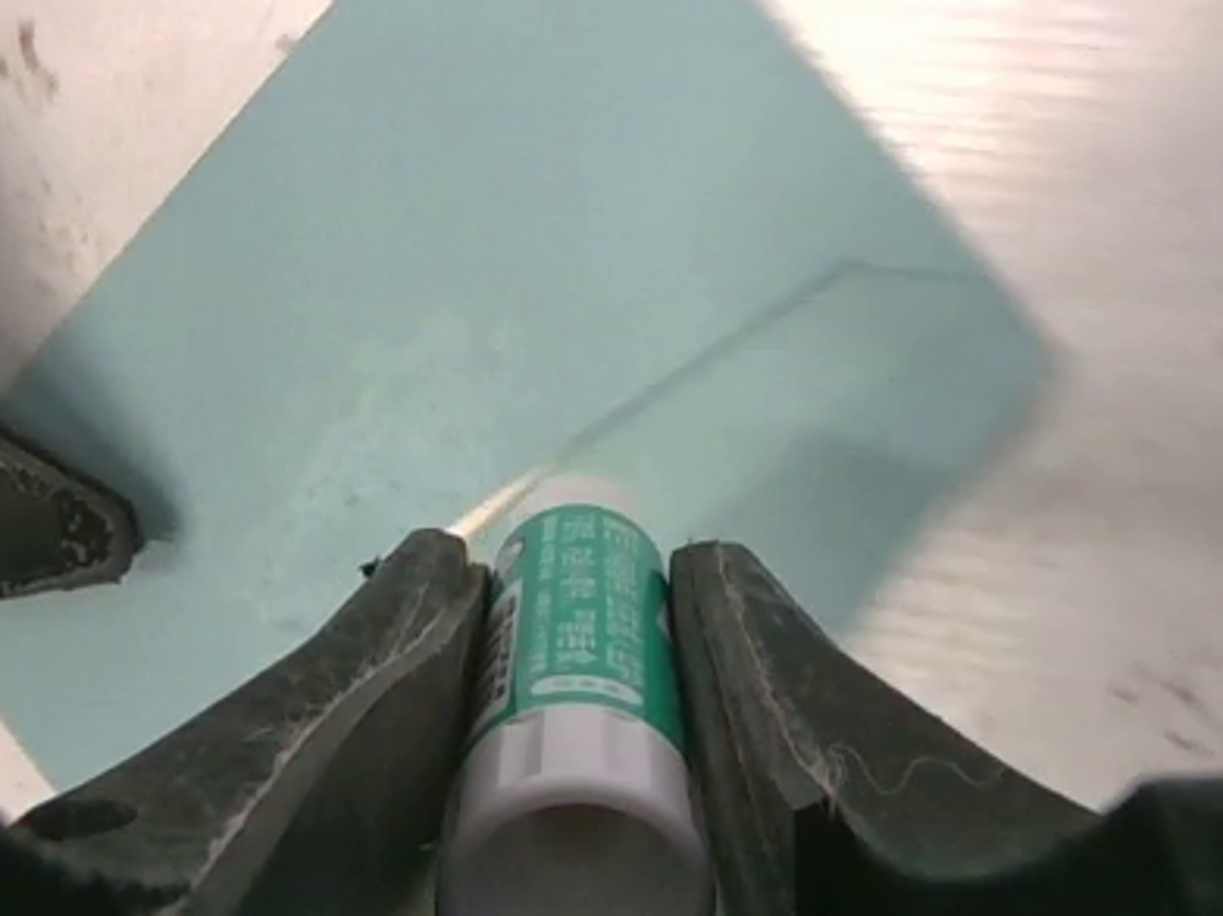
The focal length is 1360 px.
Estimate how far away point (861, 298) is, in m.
0.218
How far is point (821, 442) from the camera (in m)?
0.224
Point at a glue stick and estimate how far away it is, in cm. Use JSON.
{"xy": [570, 867], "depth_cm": 9.6}
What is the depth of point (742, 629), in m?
0.110
